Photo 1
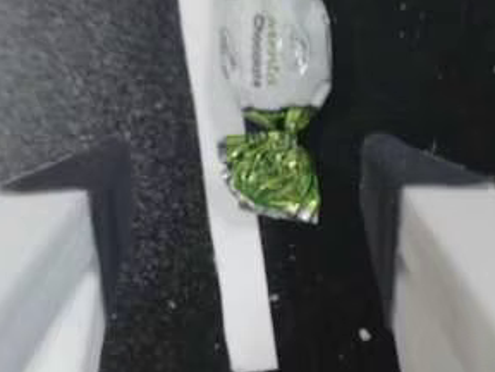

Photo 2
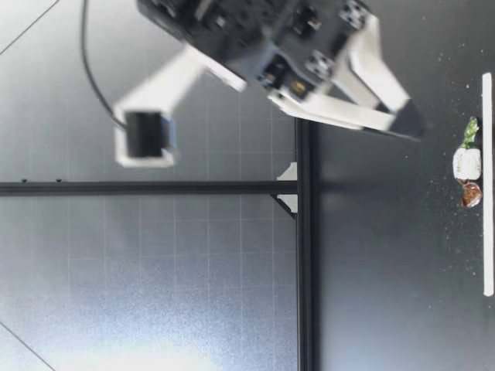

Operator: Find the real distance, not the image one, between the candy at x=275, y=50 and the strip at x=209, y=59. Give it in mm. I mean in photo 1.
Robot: 16 mm
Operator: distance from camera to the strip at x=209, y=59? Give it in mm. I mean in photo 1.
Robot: 210 mm
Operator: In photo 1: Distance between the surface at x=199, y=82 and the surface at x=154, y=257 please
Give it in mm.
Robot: 35 mm
